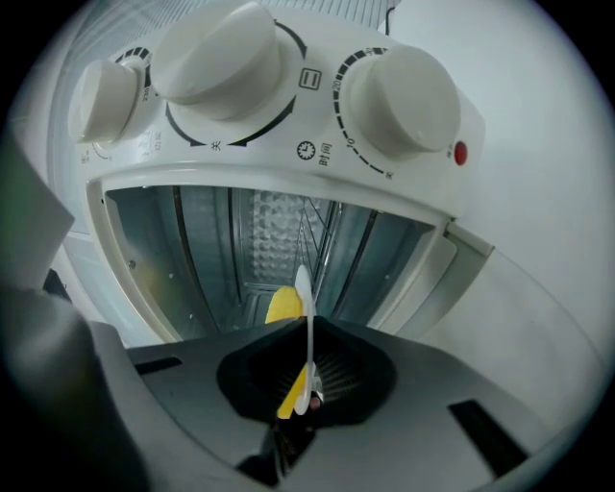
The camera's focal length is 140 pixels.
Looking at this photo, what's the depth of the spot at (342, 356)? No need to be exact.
7 centimeters

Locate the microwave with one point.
(289, 159)

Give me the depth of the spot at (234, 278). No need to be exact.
33 centimeters

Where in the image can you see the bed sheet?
not visible

